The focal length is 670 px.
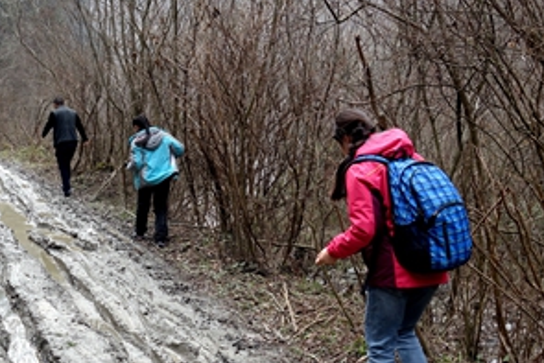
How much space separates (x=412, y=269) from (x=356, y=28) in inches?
165

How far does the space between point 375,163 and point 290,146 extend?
155 inches

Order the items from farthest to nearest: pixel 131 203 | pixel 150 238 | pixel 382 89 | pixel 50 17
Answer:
pixel 50 17, pixel 131 203, pixel 150 238, pixel 382 89

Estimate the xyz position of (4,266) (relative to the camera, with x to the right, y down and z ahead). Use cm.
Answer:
(-285, 90, 678)

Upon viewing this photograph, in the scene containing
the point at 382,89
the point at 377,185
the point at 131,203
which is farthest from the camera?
the point at 131,203

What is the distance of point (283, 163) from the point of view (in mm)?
7866

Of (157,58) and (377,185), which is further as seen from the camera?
(157,58)

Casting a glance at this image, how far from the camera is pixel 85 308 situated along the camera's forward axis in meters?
5.79

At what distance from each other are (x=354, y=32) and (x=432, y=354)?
3.52 metres

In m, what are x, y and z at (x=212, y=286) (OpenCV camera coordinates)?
(-0.65, 1.15, 7.22)

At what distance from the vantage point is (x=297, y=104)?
737 centimetres

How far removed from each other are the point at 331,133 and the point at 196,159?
2.50 m

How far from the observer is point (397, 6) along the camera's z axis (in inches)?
212

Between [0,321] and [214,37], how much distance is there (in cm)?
387

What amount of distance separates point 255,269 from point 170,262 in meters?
1.09

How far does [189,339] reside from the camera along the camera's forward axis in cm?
539

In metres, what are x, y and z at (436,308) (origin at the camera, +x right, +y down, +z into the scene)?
(1.85, 1.46, 7.84)

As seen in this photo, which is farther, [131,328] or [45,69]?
[45,69]

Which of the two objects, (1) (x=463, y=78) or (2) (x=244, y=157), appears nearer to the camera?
(1) (x=463, y=78)

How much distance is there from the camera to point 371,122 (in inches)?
158

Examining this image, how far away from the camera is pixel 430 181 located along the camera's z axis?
12.1 ft

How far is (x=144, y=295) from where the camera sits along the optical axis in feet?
21.2

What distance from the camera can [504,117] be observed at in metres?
5.56
